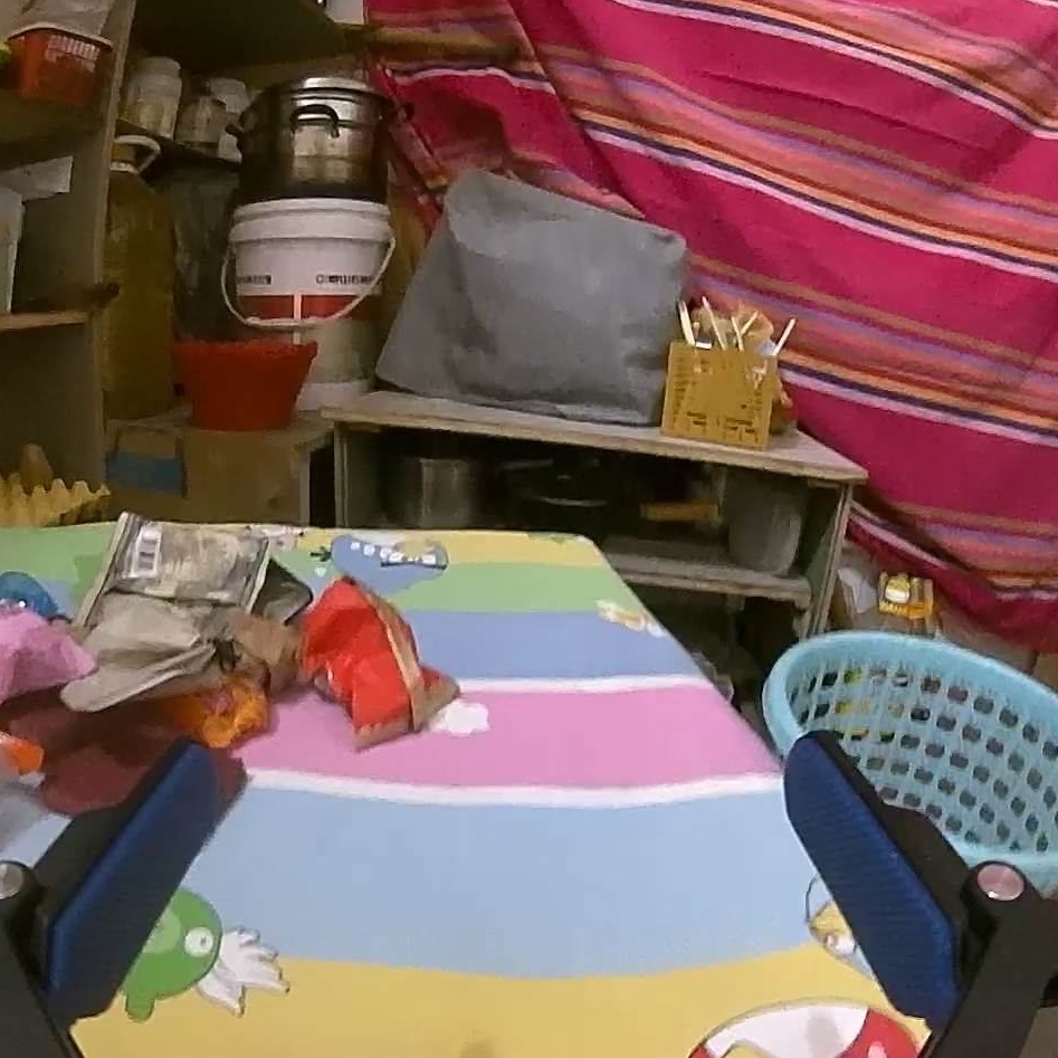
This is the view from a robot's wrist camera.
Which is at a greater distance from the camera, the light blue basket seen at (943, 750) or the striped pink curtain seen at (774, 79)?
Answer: striped pink curtain
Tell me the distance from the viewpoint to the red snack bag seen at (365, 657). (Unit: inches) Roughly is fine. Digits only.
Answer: 14
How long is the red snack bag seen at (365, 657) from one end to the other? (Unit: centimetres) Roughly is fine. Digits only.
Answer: 9
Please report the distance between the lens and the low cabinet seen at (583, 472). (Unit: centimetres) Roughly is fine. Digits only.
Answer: 107
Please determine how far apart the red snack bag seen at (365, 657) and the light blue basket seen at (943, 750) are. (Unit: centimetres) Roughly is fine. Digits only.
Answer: 43
